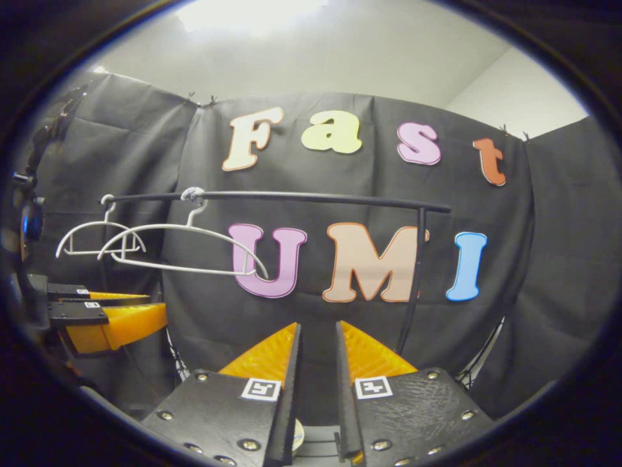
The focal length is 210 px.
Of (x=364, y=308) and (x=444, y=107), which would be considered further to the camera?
(x=444, y=107)

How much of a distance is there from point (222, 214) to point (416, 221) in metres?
0.736

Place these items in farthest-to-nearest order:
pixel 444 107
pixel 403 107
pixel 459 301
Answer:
pixel 444 107
pixel 403 107
pixel 459 301

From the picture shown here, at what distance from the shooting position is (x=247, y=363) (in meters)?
0.091

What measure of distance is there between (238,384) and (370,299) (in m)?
0.683

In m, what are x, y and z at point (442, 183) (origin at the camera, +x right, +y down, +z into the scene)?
(0.505, -0.221, 0.661)

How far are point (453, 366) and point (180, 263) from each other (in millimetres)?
1326

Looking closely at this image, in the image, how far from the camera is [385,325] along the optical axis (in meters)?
0.658

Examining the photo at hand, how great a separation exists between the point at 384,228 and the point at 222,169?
0.716 m

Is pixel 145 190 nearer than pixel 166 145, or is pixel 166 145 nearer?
pixel 145 190

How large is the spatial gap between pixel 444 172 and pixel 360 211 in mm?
403

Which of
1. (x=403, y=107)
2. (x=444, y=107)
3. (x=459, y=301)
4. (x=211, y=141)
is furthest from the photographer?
(x=444, y=107)

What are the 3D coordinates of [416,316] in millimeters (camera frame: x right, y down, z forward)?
(390, 348, 637)

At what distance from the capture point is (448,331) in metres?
0.606

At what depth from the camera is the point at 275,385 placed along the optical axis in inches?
2.60

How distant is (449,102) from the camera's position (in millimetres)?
1341

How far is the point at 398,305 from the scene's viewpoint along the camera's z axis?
0.657 metres

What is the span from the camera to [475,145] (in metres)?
0.642

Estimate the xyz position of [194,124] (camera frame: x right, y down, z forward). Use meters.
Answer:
(-0.637, -0.668, 0.845)

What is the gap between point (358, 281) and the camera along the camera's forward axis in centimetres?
67.5

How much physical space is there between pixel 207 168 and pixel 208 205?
0.660ft

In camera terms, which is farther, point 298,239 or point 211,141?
point 211,141

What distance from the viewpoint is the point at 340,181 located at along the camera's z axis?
2.339ft
